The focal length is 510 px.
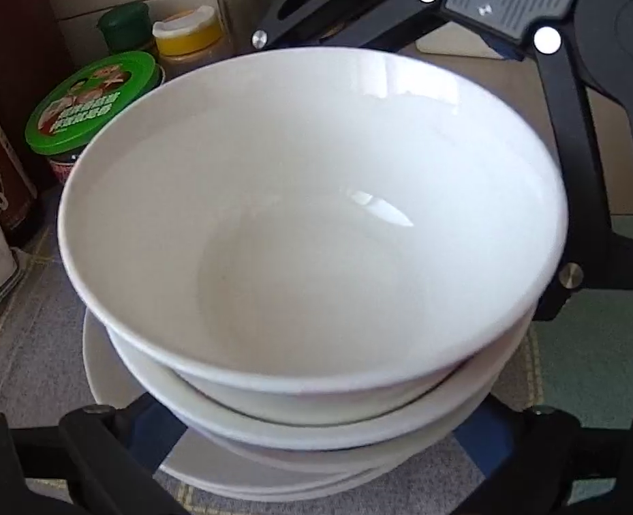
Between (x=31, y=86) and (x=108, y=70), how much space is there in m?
0.067

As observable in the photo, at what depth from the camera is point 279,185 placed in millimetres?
151

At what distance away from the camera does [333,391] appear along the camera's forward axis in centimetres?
7.2

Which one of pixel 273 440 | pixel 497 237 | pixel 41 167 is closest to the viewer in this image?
pixel 273 440

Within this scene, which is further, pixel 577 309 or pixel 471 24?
pixel 577 309

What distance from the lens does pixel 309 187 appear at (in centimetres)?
15.2

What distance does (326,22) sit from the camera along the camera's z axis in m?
0.158

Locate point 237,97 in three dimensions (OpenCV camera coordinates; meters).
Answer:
(-0.023, -0.046, 0.140)

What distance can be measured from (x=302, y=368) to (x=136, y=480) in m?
0.054

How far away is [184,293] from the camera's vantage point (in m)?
0.127

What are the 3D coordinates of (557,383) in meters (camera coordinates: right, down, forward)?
(0.110, 0.058, 0.208)

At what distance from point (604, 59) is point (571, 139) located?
2.2 cm

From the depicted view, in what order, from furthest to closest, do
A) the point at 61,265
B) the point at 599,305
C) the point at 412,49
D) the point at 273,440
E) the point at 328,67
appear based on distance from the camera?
the point at 412,49 > the point at 61,265 > the point at 599,305 > the point at 328,67 > the point at 273,440

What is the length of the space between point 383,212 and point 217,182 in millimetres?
49

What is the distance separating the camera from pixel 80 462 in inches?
2.95

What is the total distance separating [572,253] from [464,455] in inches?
4.48

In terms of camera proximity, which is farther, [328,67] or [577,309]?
[577,309]

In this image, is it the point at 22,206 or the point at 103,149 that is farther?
the point at 22,206

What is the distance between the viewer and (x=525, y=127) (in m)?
0.107

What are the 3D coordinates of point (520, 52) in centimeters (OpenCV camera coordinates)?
(5.5, -5.5, 12.1)

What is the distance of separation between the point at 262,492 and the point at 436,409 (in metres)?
0.094

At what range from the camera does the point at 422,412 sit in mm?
84

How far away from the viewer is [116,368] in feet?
0.669
